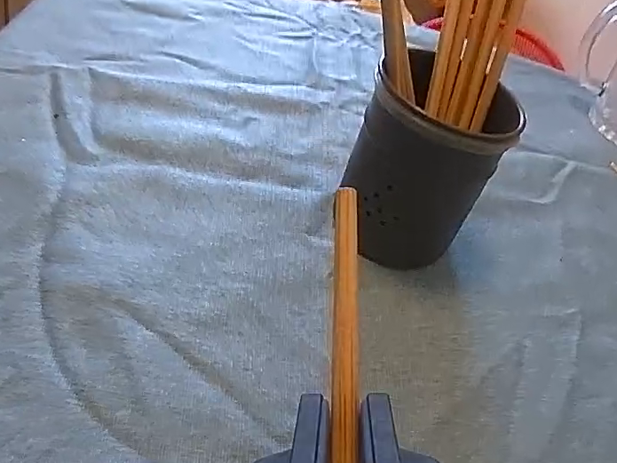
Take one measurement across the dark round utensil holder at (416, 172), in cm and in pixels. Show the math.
Real size: about 7.1 cm
Edge pixels: (354, 145), (482, 189)
Size in pixels = sqrt((482 - 354)^2 + (189 - 145)^2) = 135 px
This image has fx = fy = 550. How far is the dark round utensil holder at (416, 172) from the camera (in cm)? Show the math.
Depth = focal length * real size / size in pixels = 550 * 7.1 / 135 = 28.9 cm
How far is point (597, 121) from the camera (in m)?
0.539
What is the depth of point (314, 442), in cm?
10.2
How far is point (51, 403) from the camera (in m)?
0.206
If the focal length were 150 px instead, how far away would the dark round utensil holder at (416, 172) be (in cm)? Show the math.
Depth = focal length * real size / size in pixels = 150 * 7.1 / 135 = 7.9 cm
